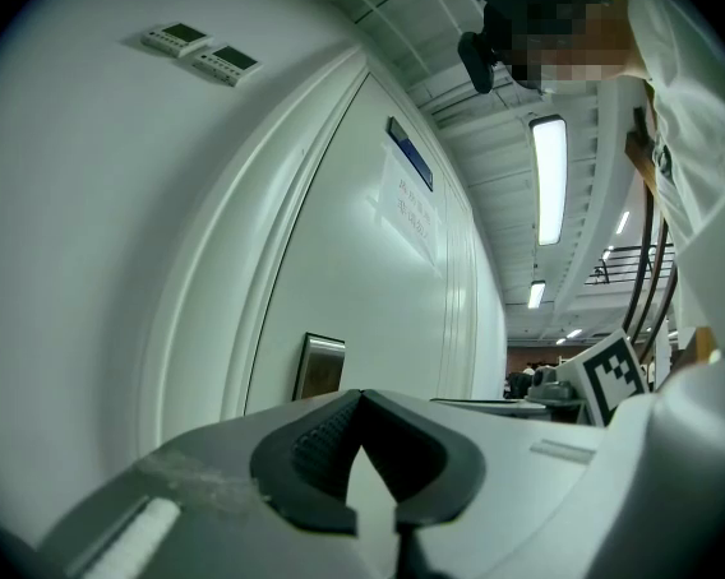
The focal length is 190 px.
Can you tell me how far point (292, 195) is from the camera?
238 mm

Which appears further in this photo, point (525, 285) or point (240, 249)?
point (525, 285)

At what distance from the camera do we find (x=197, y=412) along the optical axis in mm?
128

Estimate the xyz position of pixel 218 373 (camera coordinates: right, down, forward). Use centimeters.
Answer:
(-14.2, 8.4, 15.4)

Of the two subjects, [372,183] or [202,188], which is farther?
[372,183]

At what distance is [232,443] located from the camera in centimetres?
4.7

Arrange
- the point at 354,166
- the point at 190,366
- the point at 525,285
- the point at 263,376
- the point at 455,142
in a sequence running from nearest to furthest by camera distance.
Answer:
the point at 190,366 → the point at 263,376 → the point at 354,166 → the point at 455,142 → the point at 525,285

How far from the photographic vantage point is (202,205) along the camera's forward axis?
137mm

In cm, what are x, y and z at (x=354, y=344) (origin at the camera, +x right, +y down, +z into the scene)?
(-1.3, 9.2, 31.2)

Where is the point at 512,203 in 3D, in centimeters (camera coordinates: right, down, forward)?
(130.2, -73.7, 136.2)

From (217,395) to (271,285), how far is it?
0.136 meters

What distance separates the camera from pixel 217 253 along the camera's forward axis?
0.503 feet

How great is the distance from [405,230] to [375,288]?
0.643 feet

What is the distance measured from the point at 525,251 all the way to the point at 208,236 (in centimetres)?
267.3

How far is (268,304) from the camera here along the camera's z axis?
21.3 cm

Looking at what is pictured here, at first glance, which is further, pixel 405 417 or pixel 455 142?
pixel 455 142

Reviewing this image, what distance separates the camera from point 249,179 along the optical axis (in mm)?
175

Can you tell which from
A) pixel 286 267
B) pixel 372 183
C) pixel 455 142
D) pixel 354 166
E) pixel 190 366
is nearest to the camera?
pixel 190 366

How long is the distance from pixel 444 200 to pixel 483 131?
2.560ft

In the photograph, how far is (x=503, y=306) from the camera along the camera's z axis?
2.823 metres

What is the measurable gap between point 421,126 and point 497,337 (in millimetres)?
2121

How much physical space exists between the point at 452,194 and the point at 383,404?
40.67 inches

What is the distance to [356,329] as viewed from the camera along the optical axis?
1.045ft
